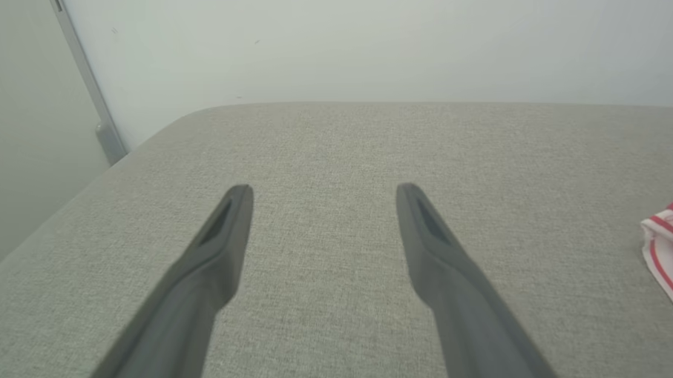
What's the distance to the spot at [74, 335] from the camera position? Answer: The spot at [74, 335] sits about 23.1 centimeters away.
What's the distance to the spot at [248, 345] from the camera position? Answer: The spot at [248, 345] sits about 21.2 centimeters away.
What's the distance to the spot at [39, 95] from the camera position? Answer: The spot at [39, 95] sits about 67.5 centimeters away.
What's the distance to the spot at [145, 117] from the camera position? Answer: The spot at [145, 117] sits about 81.7 centimeters away.
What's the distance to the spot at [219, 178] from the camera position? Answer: The spot at [219, 178] sits about 35.1 centimeters away.
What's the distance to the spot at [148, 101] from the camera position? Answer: The spot at [148, 101] sits about 79.0 centimeters away.
